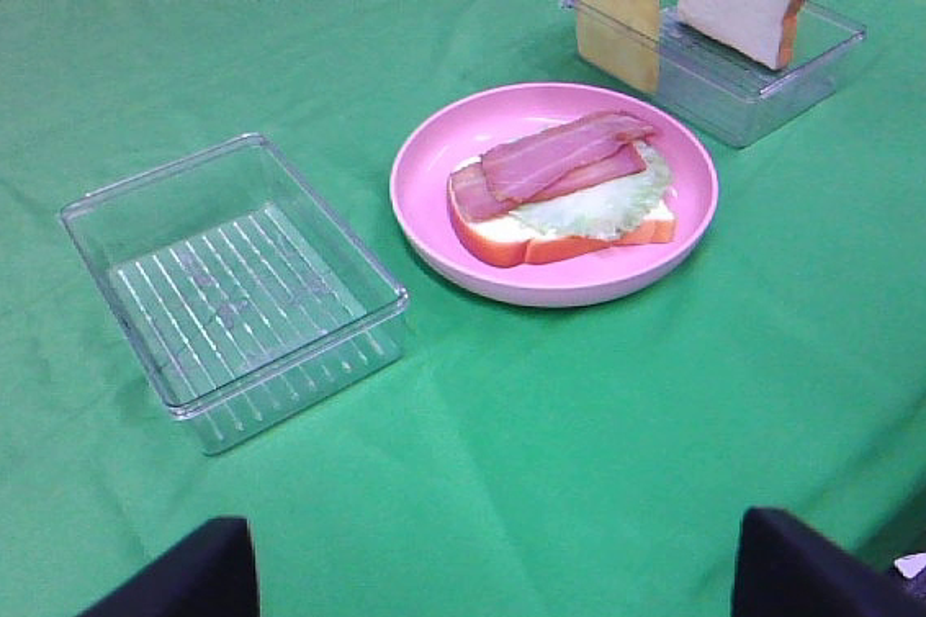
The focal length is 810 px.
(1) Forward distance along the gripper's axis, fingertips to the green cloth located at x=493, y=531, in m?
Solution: 0.237 m.
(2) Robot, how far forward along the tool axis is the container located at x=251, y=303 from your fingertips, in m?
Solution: 0.376 m.
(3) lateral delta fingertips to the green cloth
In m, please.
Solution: 0.004 m to the right.
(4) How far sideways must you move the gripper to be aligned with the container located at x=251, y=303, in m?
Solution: 0.143 m to the left.
